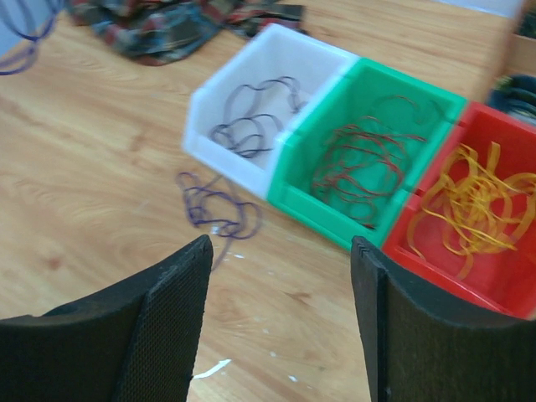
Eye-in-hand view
[request] Tell me which way the red plastic bin near (512, 276) should move sideways to be centred in the frame.
[reply] Left.
[request] Straight-line check: does the white plastic bin near (280, 54) lie within 100mm of the fingertips? (yes/no)
[reply] No.
[request] Judging by the image, which way, down or up, should the white plastic bin near (280, 54) go to reach the red plastic bin near (512, 276)?
[reply] Down.
